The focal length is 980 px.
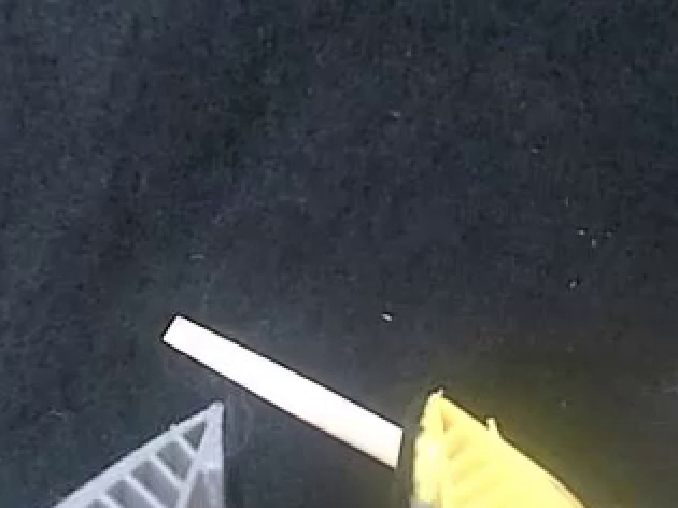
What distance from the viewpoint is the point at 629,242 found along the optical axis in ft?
0.504

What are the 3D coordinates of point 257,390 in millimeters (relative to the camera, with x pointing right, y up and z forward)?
(-13, -21, 149)

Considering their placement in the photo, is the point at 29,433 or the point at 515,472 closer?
the point at 515,472

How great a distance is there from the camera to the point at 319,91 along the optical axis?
152 millimetres

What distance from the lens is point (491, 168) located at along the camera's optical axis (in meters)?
0.153

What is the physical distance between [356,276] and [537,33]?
0.155ft

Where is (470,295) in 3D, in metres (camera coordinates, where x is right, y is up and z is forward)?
(0.020, -0.007, 0.152)

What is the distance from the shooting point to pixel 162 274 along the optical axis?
5.88 inches

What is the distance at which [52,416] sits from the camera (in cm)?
14.8

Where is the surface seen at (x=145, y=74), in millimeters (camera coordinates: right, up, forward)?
(-30, 27, 151)

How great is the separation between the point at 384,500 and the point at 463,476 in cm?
3.6

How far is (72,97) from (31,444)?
53mm

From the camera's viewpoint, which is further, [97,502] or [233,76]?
[233,76]

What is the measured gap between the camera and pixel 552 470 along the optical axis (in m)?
0.151

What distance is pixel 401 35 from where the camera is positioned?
153 millimetres

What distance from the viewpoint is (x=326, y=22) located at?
0.501 feet

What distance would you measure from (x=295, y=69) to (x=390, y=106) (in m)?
0.016

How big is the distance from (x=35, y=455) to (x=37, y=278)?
27 mm

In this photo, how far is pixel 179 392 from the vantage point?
149 mm
